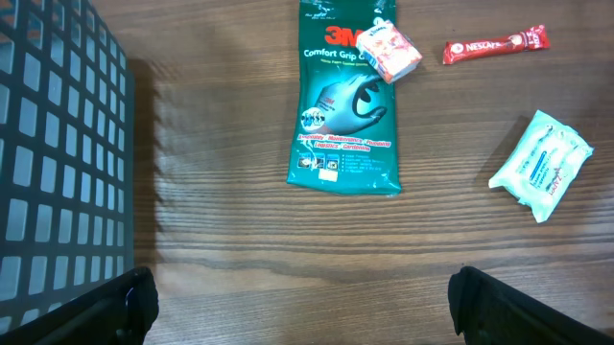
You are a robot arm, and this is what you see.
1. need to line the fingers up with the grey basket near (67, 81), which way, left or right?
Should be left.
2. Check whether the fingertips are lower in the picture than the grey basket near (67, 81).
Yes.
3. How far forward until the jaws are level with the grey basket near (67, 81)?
20.1 centimeters forward.
